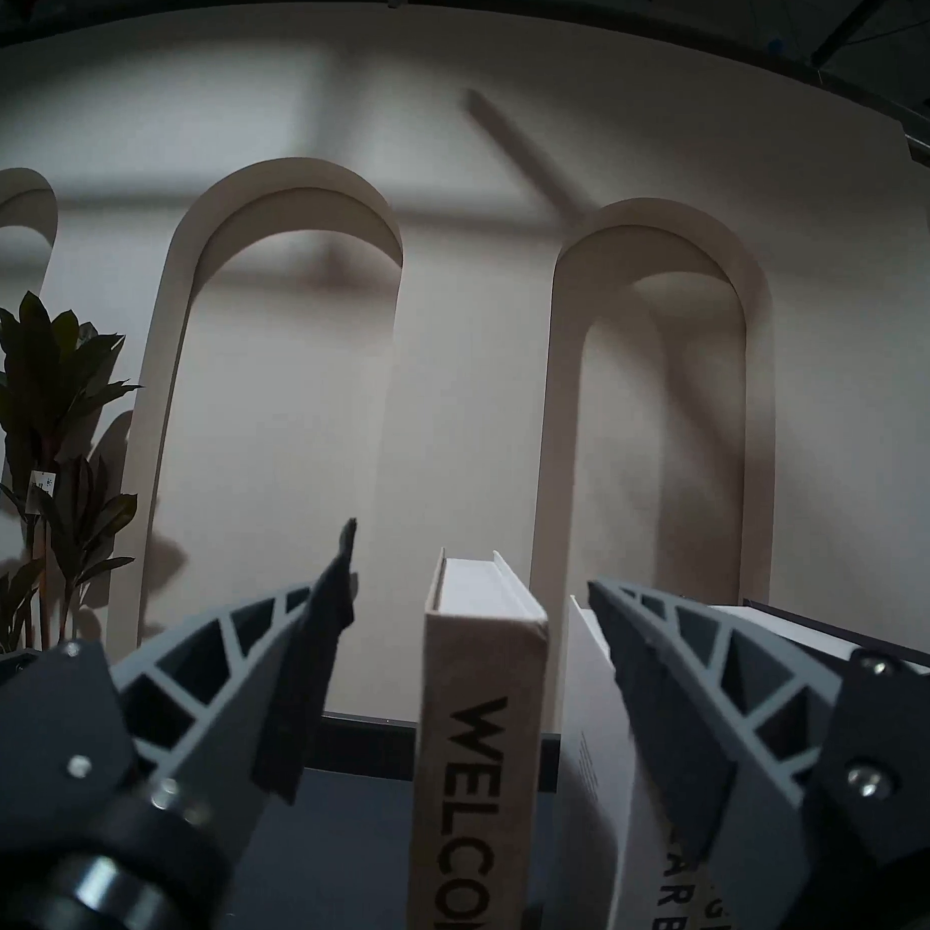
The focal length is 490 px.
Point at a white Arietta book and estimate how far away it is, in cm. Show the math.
Location: (483, 629)
Edge pixels: (416, 745), (538, 754)
Span in pixels = sqrt((538 - 416)^2 + (754 - 745)^2) = 122 px
Real span: about 2.9 cm
Distance = focal length * real span / span in pixels = 490 * 2.9 / 122 = 11.6 cm
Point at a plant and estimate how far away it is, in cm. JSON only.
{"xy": [50, 387], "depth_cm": 121.4}
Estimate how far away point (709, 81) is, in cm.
171.4
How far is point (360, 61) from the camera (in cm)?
164.2
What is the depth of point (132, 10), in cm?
164.0
